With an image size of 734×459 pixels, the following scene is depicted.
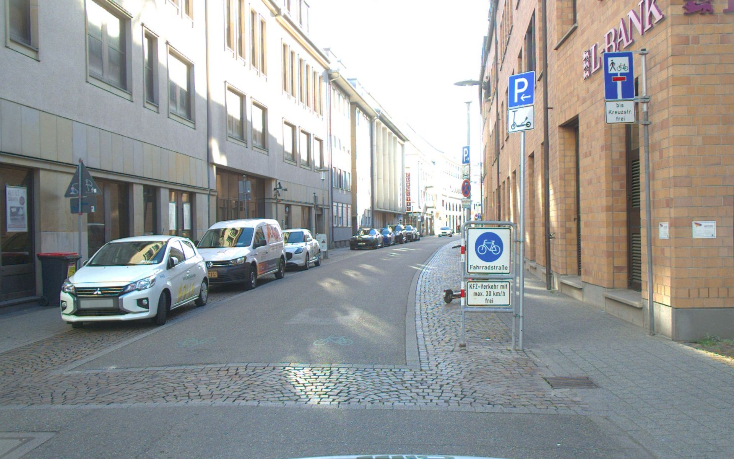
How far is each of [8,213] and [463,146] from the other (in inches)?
386

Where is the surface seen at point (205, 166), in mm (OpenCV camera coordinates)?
(-6194, -2100, 22896)

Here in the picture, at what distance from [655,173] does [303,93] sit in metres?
30.3

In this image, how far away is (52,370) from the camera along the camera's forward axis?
7.55m

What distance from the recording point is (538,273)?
58.3 feet

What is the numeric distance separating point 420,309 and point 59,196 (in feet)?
27.0

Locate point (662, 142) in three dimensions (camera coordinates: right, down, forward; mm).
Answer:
(3958, -1088, 8450)

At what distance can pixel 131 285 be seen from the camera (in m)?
10.2

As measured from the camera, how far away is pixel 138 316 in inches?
398

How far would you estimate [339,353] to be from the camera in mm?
7748

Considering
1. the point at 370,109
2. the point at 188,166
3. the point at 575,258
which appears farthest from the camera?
the point at 370,109

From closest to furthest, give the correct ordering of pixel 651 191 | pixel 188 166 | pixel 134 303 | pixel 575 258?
pixel 651 191 → pixel 134 303 → pixel 575 258 → pixel 188 166

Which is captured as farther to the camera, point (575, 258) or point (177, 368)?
point (575, 258)

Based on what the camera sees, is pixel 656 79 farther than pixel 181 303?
No

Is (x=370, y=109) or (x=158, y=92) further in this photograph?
(x=370, y=109)

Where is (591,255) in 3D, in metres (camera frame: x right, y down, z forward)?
(4.13, 0.53, 11.67)

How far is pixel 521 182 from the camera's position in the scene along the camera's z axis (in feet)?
74.0

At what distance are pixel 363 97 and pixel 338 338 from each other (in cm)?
4935

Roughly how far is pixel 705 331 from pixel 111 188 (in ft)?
45.9

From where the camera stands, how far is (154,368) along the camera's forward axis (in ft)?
23.7

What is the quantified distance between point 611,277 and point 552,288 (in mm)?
3574

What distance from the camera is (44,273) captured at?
41.8 feet

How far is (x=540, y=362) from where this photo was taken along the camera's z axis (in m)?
7.52
